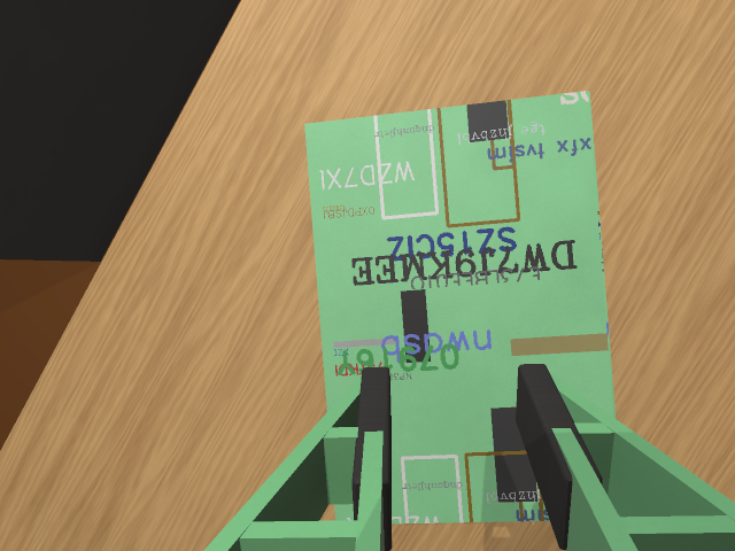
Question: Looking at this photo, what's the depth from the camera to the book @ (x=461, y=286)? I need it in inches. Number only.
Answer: 10.5

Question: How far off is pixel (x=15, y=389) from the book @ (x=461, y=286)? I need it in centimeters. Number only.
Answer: 98.5

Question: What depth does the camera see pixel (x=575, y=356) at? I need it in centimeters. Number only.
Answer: 25.9

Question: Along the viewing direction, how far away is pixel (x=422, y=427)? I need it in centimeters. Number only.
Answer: 27.0

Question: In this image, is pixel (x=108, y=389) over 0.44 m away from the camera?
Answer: no

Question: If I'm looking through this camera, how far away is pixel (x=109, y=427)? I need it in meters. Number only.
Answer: 0.307

